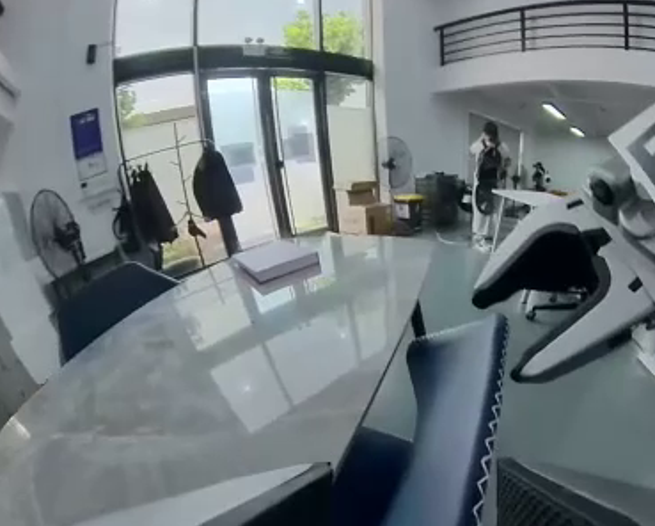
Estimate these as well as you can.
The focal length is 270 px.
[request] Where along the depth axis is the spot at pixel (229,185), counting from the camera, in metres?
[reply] about 3.113 metres
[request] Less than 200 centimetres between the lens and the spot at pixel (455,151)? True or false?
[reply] false
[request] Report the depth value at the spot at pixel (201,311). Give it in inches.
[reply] about 22.7 inches
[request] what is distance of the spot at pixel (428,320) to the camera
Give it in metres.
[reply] about 1.687 metres
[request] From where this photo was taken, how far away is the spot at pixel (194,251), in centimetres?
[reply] about 352.5 centimetres
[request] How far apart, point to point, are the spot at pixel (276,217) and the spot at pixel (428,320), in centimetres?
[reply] about 290.5 centimetres
